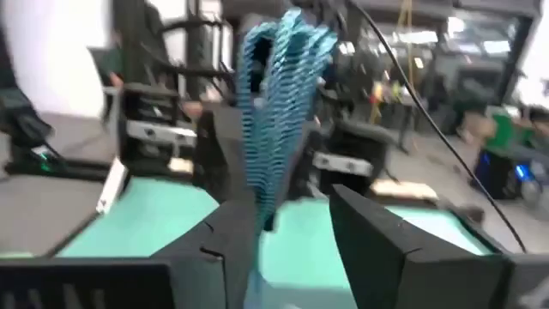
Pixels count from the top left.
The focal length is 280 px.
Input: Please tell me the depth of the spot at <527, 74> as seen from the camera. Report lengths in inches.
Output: 164.0 in, roughly.
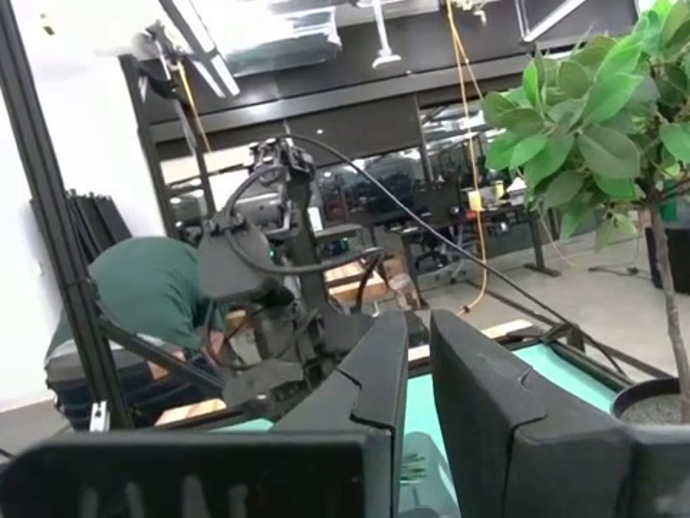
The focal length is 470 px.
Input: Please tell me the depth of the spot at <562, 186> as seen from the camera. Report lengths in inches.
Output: 12.5 in, roughly.
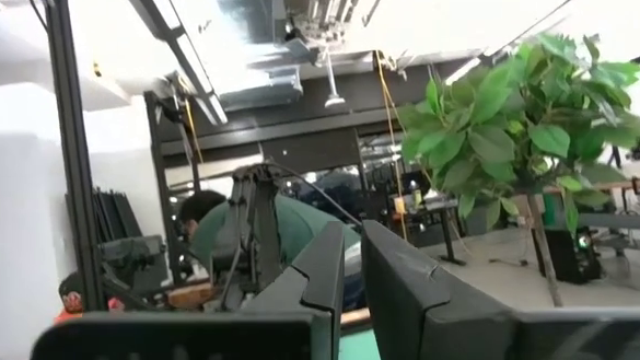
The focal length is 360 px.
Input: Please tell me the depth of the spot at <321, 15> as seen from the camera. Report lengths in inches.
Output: 138.3 in, roughly.
